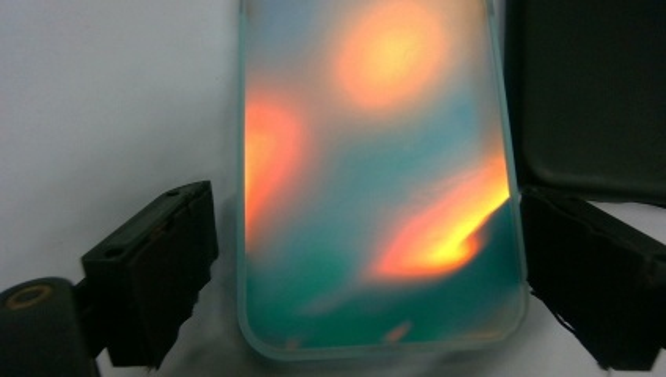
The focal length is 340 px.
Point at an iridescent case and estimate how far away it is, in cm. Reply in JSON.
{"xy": [380, 248], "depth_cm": 8.0}
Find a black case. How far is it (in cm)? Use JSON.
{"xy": [586, 44], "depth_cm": 9.5}
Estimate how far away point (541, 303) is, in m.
0.095
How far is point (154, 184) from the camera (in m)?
0.100
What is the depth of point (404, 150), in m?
0.084
